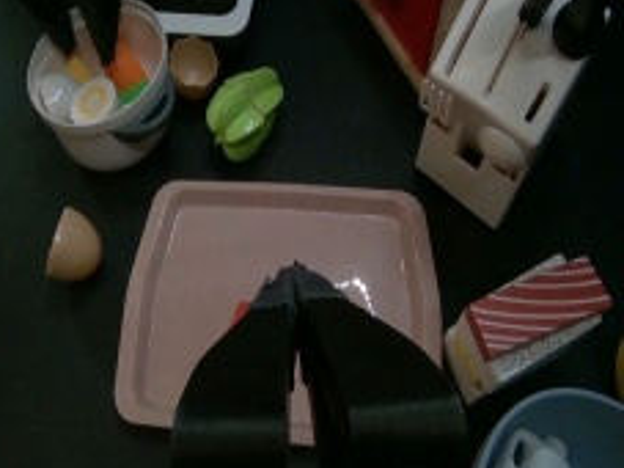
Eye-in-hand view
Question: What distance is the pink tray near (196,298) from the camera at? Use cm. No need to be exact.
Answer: The camera's distance to the pink tray near (196,298) comes out to 31 centimeters.

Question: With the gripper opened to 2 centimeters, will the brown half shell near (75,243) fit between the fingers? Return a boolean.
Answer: false

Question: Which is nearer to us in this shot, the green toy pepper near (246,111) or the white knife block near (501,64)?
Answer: Looking at the green toy pepper near (246,111) and the white knife block near (501,64), the camera sits closer to the white knife block.

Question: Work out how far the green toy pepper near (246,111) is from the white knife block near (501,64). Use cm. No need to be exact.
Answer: Measured point to point, the green toy pepper near (246,111) and the white knife block near (501,64) are 18 centimeters apart.

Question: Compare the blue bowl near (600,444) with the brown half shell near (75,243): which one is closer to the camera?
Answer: In the comparison between the blue bowl near (600,444) and the brown half shell near (75,243), the closer to the camera is the blue bowl.

